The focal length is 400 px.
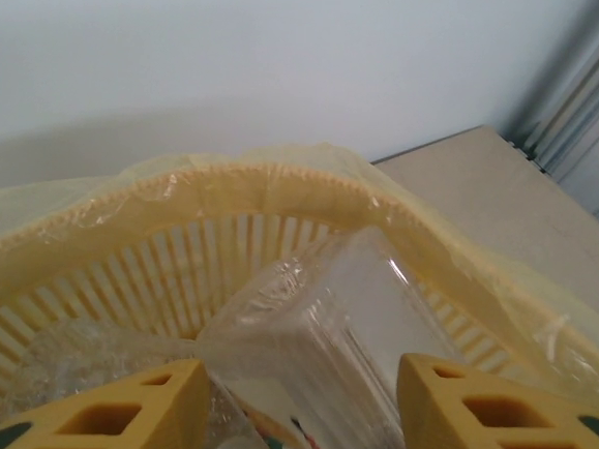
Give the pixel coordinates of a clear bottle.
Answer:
(320, 331)

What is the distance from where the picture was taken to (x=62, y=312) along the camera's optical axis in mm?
144

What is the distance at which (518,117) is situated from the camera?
69.2cm

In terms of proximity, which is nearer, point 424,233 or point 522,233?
point 424,233

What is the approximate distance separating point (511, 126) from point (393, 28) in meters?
0.404

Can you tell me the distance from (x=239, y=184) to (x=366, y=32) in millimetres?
326

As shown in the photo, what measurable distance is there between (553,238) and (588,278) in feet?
0.209

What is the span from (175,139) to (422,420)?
1.211ft

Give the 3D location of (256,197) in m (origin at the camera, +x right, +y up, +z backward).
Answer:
(-0.016, 0.010, -0.149)

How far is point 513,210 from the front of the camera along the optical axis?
558 millimetres

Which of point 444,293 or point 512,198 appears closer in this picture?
point 444,293

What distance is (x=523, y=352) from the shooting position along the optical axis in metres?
0.120

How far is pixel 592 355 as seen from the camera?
0.349ft

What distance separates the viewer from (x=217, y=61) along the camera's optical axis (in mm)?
349

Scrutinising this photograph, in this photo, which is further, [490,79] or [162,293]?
[490,79]

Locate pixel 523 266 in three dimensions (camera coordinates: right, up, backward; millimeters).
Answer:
(281, -53, -503)

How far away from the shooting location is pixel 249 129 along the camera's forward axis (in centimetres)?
42.8

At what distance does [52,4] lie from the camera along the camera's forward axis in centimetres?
25.9
